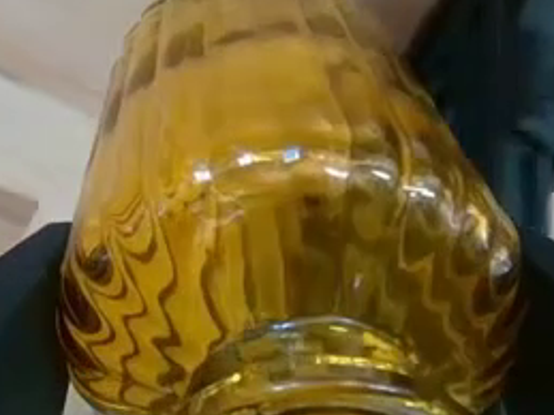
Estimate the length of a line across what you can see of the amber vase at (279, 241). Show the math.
True span ≈ 5.3 cm
Opposite edges: (69, 241), (518, 241)
Apparent span = 518 - 69 = 449 px
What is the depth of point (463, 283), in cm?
7.8
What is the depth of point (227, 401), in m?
0.070
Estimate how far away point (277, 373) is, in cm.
7.0
